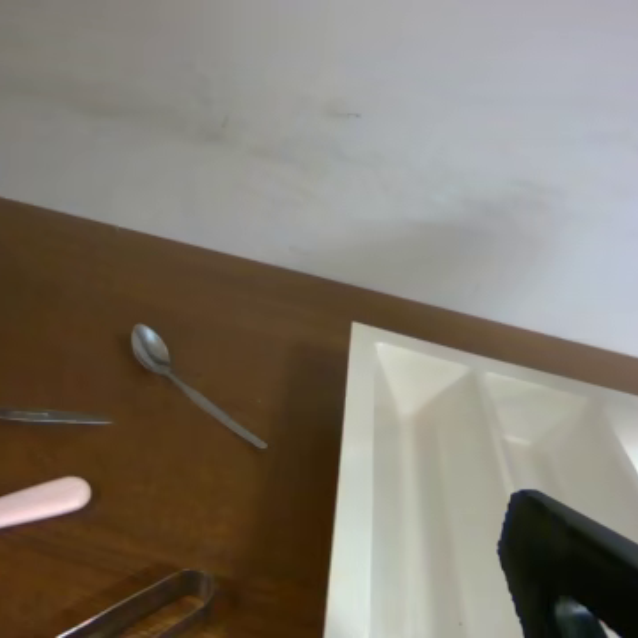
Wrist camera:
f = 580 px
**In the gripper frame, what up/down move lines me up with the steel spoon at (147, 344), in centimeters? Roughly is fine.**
down: 14 cm

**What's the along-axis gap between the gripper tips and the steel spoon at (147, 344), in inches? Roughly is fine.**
13 in

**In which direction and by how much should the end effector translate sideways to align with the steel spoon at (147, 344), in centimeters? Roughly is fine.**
left: 7 cm

